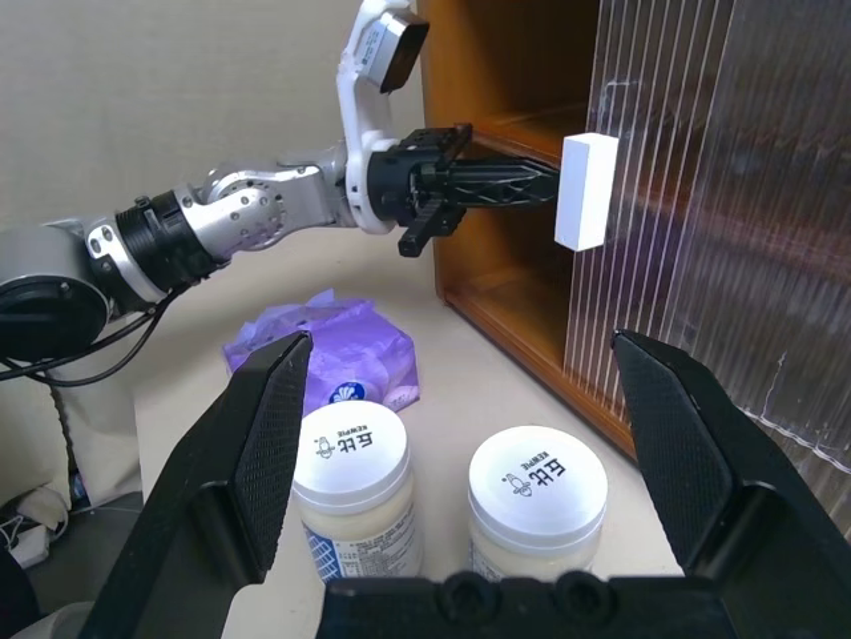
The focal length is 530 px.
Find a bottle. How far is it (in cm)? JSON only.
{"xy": [539, 486], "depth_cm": 18.5}
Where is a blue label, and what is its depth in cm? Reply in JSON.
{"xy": [326, 559], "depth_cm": 21.1}
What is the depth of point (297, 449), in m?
0.096
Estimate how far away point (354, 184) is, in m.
0.310
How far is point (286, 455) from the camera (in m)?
0.090
